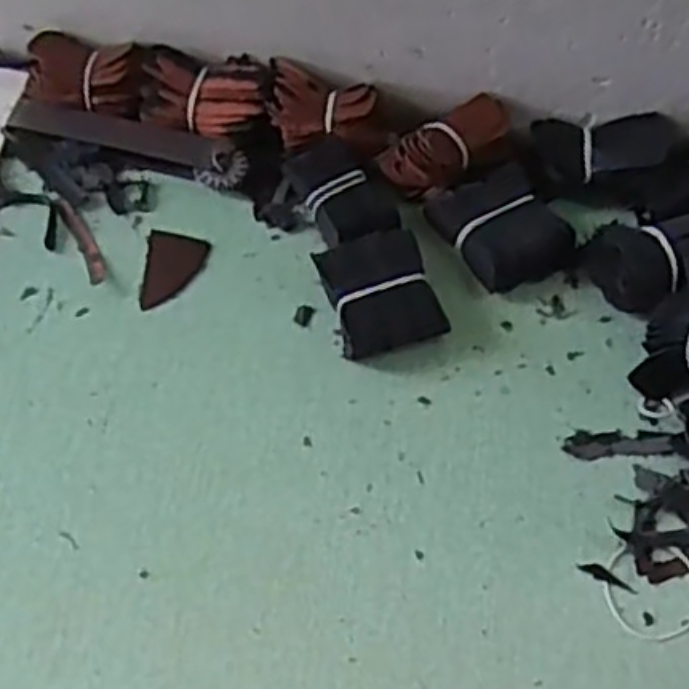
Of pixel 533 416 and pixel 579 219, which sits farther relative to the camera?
pixel 579 219

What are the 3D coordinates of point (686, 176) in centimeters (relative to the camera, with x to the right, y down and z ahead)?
(20.6, -10.1, 55.1)

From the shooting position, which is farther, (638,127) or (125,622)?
(638,127)

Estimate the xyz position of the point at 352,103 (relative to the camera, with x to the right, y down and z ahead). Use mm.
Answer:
(5, -146, 564)

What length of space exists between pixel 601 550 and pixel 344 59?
1.077 ft

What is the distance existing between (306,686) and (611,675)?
15.4 centimetres

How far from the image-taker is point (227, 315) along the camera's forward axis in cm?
54.8

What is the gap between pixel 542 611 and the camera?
1.549 feet

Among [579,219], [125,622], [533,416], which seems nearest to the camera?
[125,622]

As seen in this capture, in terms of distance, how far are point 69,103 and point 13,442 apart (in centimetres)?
21.8

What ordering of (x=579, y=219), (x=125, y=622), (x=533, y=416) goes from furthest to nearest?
(x=579, y=219) > (x=533, y=416) > (x=125, y=622)

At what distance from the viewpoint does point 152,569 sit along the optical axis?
0.483m

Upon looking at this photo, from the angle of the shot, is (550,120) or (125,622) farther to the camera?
(550,120)

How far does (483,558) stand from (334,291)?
0.170m

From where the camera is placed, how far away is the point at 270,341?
54.1 centimetres

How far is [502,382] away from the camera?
1.738 ft

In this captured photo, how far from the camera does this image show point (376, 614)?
0.472 metres

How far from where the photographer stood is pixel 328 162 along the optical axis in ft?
1.867

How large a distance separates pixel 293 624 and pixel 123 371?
0.173m

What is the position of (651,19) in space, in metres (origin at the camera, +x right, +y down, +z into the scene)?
(0.166, -0.176, 0.499)

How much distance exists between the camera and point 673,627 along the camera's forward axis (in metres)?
0.468

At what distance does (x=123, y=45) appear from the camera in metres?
0.590

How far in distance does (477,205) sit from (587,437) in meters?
0.153
